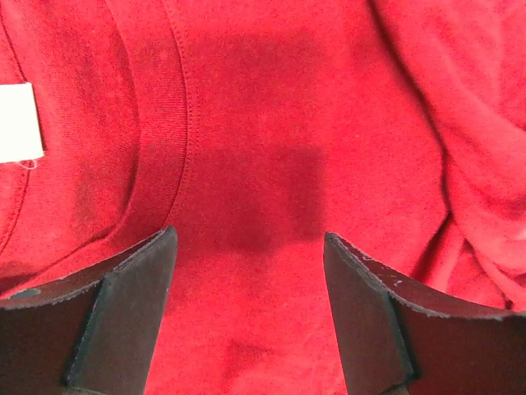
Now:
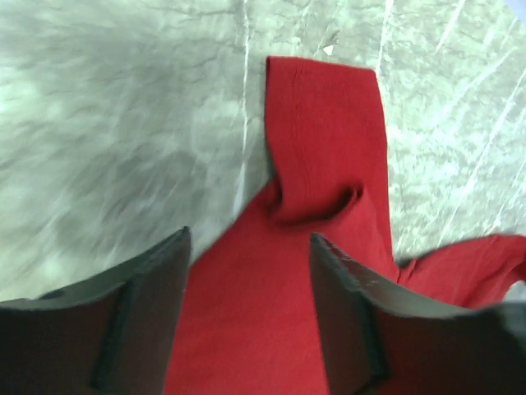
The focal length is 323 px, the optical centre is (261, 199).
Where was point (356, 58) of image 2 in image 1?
out of view
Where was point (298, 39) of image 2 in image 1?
out of view
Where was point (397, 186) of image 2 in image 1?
out of view
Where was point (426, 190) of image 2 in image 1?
out of view
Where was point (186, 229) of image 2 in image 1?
on the gripper
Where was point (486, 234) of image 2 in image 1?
out of view
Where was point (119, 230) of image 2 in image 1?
out of view
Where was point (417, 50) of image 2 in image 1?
out of view
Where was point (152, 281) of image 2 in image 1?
on the gripper
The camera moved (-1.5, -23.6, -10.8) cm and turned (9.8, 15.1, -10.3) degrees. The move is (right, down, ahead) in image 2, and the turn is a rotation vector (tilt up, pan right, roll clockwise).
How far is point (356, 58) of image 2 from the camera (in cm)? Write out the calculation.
In image 1: out of view, so can't triangulate
Estimated depth: about 19.8 cm
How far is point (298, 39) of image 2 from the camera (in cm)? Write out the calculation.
In image 1: out of view, so can't triangulate
Estimated depth: about 17.2 cm
